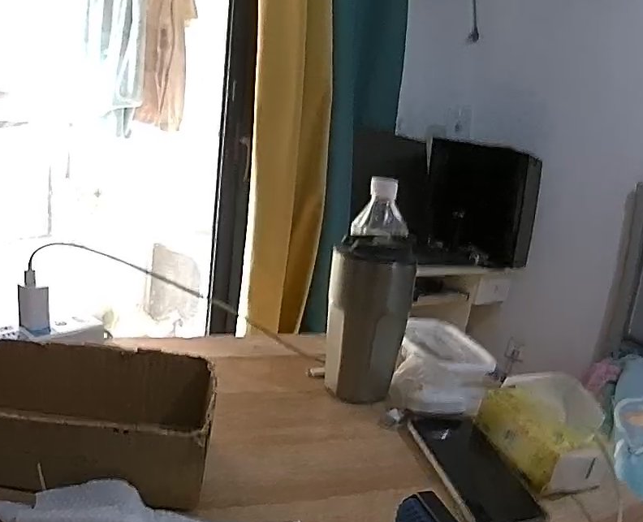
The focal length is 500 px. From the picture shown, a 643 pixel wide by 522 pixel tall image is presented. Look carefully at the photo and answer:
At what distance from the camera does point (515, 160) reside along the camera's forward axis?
183.1cm

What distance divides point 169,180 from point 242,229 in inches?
20.14

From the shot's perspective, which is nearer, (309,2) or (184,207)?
(309,2)

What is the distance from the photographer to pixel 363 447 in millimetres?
426

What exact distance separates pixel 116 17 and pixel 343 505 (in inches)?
71.29

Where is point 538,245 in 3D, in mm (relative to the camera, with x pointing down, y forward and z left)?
(-100, 2056, -961)

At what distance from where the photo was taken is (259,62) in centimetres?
110.5

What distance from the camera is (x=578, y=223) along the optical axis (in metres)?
1.966

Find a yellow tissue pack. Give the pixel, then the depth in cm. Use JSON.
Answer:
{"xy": [534, 428], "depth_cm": 40.0}

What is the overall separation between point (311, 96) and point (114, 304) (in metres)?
1.241

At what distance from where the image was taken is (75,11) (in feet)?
5.008

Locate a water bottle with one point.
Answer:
(377, 213)

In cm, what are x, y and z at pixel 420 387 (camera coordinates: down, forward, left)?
(12.5, 49.9, -10.5)

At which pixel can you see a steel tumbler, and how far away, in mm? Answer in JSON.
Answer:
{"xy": [369, 334], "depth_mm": 495}

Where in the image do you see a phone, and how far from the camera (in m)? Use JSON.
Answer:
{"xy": [475, 472], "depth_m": 0.391}

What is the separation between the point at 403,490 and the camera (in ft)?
1.209

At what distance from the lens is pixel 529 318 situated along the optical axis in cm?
209.4

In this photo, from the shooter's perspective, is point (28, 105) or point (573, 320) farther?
point (573, 320)

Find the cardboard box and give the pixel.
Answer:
(44, 415)

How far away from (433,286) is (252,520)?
1.444 meters

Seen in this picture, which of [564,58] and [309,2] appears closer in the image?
[309,2]

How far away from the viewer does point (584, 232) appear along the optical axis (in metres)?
1.955
